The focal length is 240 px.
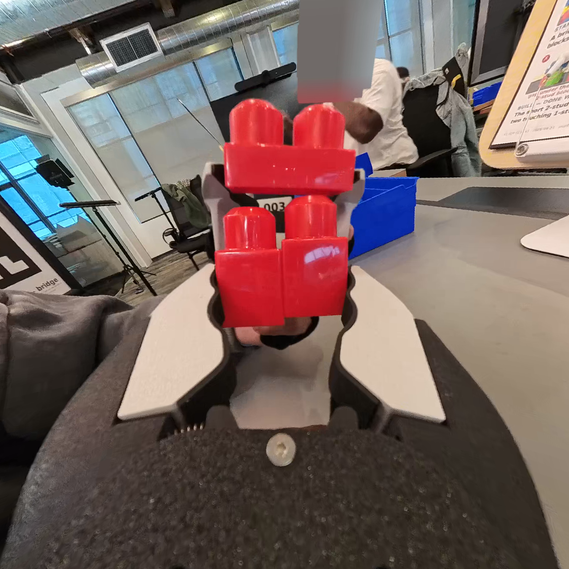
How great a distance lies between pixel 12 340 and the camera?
0.263 m

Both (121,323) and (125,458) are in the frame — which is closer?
(125,458)

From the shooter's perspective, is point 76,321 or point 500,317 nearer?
point 500,317

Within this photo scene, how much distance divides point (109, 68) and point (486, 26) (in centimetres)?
442.6

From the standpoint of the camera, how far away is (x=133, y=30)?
308.8 cm

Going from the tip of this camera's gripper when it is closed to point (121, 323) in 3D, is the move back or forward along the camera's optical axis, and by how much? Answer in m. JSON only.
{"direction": "forward", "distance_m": 0.198}

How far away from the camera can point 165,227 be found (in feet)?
15.719

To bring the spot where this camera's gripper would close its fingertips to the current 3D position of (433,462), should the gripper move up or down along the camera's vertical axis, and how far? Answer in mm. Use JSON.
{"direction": "down", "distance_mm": 47}

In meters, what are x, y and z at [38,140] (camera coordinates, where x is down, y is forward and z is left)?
(-2.186, 3.620, 3.728)

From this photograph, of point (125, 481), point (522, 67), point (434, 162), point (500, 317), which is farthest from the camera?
point (434, 162)

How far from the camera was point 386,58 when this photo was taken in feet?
14.891

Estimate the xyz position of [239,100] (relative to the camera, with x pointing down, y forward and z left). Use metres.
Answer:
(-2.586, 3.351, 0.639)

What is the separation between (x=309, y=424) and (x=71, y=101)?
557.2 cm

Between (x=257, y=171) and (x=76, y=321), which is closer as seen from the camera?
(x=257, y=171)

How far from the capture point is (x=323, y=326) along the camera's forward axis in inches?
13.26

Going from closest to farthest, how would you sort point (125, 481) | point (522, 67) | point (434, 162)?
point (125, 481), point (522, 67), point (434, 162)

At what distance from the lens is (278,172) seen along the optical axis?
11.0 centimetres

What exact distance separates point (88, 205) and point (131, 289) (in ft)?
7.656

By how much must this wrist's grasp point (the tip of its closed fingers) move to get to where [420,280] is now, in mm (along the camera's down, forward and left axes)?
(3, 206, -199)

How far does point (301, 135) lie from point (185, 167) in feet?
17.301

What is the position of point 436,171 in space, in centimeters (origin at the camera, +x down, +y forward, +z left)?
(-58.8, 123.8, -78.9)

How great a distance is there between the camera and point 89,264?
13.264ft

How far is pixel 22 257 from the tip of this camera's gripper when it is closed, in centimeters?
71.3

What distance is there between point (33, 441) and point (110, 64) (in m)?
4.775

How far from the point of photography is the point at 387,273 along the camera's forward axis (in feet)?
1.283

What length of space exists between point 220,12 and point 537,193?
188.93 inches

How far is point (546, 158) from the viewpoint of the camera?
248 millimetres
